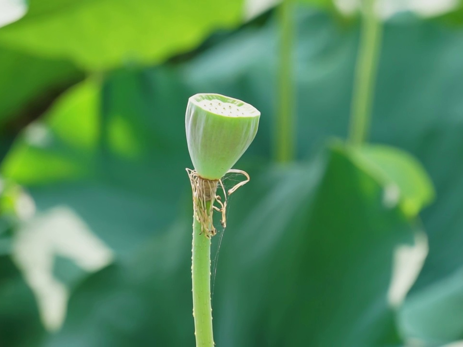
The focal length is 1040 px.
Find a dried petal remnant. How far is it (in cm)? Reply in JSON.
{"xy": [211, 199], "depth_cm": 91.0}
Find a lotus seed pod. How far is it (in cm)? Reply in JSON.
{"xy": [218, 132], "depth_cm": 86.3}
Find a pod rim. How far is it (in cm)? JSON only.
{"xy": [224, 105], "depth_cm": 88.2}
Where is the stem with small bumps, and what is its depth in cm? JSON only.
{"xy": [201, 286], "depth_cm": 91.7}
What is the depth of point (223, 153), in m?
0.877
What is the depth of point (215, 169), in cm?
88.8
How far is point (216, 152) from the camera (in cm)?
87.6
